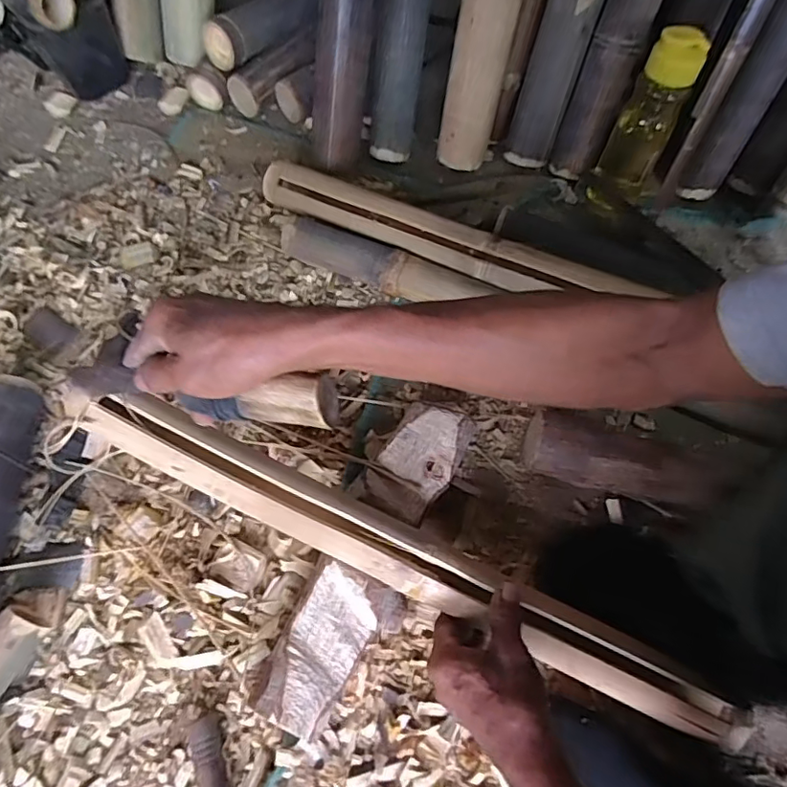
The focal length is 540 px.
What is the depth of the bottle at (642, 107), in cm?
67.6
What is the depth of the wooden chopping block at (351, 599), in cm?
52.5
